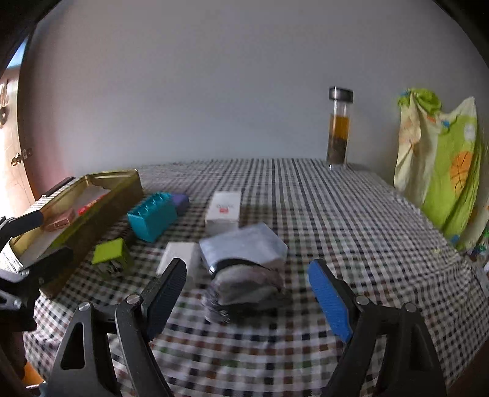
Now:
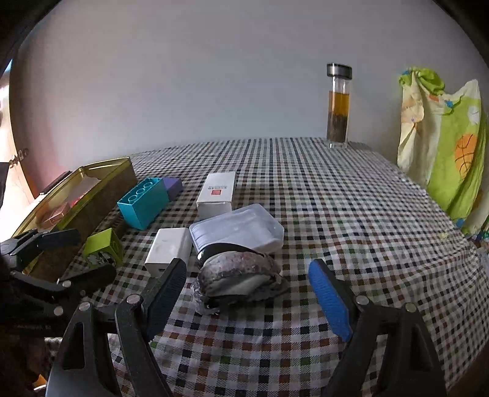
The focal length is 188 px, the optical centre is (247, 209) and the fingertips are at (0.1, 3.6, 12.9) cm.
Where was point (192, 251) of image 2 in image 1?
[201, 264]
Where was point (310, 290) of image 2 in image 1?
[310, 301]
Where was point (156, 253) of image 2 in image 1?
[166, 264]
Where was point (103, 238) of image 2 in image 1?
[113, 248]
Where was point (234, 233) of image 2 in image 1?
[241, 249]
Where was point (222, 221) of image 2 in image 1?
[230, 238]
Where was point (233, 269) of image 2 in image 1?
[244, 281]
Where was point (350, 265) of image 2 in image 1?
[346, 279]
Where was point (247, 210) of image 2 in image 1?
[253, 229]
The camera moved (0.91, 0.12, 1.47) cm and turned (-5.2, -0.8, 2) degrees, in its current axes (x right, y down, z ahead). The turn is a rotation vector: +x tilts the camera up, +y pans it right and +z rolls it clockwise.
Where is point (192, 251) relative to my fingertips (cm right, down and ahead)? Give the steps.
Same point in image 1: (201, 264)
Lens distortion: small
Without the rotation = (201, 264) rotated by (5.2, 0.8, -2) degrees = (206, 247)
Shift in x = 206 - 192 = 14 px
Pixels from centre = 206 - 247 = -41 px
Depth = (focal length · move right - pixels from centre · move ahead) / shift = (188 · 0.91 - (-41) · 1.47) / 14 = (171.08 - (-60.27)) / 14 = 231.35 / 14 = 16.5 cm
Right of the camera ≈ -5.0 cm
Down from the camera ≈ 3.8 cm
Offset = (right, down, depth) - fingertips = (-5.0, 3.8, 16.5) - (0.1, 3.6, 12.9) = (-5.1, 0.2, 3.6) cm
Between the fingers? no
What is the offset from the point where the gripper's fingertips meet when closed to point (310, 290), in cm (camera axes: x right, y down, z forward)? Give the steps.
Same point in image 1: (310, 301)
Lens distortion: too large to triangulate
Estimated depth ≈ 12.3 cm
Right of the camera ≈ 4.6 cm
Down from the camera ≈ 5.9 cm
Offset = (right, down, depth) - fingertips = (4.6, 5.9, 12.3) - (0.1, 3.6, 12.9) = (4.5, 2.3, -0.6) cm
Between the fingers? no
